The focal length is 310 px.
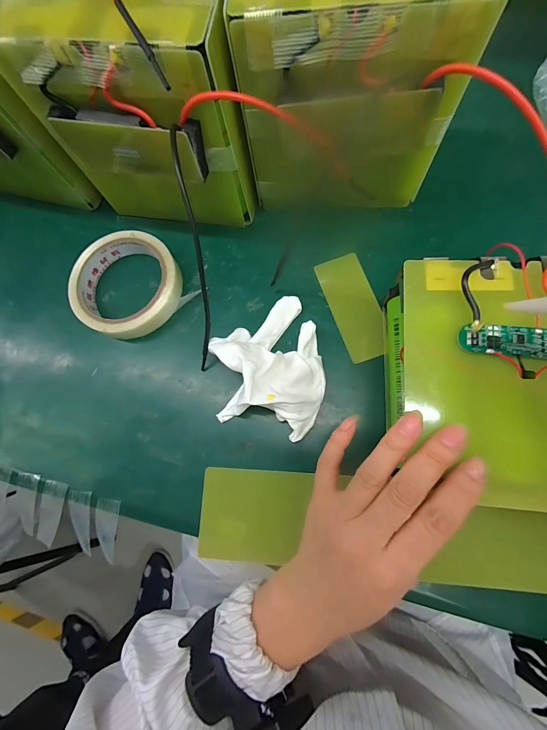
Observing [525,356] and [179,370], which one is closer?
[525,356]

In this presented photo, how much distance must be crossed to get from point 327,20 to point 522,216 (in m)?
0.217

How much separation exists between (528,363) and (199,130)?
24.6cm

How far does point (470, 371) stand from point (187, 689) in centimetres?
27.2

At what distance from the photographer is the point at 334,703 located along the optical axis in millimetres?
195

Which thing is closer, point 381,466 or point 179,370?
point 381,466

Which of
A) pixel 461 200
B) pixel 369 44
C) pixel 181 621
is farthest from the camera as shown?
pixel 461 200

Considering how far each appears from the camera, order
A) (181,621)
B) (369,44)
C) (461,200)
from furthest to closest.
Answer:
(461,200) → (181,621) → (369,44)

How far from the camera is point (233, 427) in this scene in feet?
0.839

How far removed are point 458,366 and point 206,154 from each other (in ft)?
0.731

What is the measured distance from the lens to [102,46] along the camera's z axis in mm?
168

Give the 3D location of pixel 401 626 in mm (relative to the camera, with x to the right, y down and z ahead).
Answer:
(128, 262, 306)

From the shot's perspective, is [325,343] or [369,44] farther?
[325,343]

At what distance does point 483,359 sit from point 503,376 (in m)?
0.014

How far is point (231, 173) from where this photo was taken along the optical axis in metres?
0.240

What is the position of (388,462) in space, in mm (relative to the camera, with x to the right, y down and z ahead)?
(62, 53, 166)

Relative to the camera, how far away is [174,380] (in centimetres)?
27.2

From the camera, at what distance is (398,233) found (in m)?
0.282

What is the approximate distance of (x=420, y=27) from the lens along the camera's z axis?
0.158 meters

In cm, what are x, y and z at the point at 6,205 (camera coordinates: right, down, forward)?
(-27.5, -16.4, 31.4)

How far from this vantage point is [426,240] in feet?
0.909

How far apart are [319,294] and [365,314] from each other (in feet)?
0.146

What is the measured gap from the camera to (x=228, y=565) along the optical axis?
38.4cm
